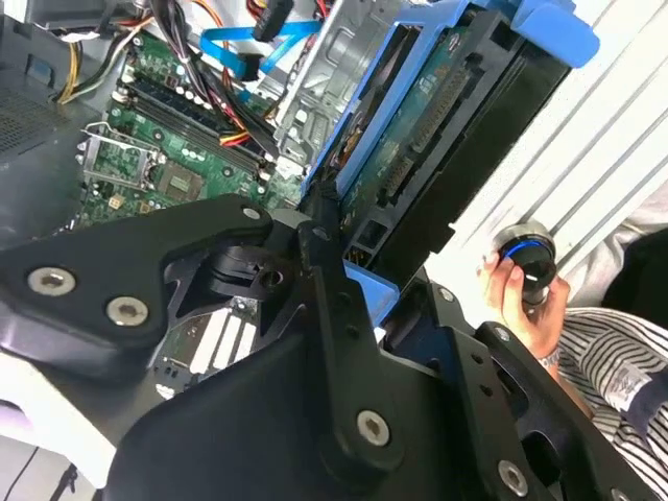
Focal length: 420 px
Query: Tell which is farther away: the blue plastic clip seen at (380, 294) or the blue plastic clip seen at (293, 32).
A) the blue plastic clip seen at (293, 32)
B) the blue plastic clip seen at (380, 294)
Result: A) the blue plastic clip seen at (293, 32)
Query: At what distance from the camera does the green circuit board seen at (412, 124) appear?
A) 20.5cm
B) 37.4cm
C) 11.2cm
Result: C) 11.2cm
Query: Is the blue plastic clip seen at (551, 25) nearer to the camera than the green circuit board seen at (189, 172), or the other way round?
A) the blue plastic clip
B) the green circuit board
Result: A) the blue plastic clip
